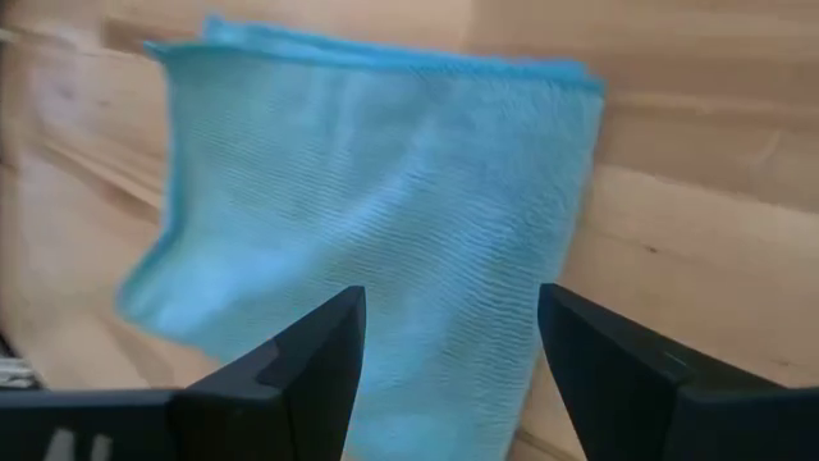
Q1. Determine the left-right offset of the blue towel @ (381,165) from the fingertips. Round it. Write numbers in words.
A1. Left: two centimetres.

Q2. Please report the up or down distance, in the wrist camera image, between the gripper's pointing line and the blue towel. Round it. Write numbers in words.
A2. Up: two centimetres.

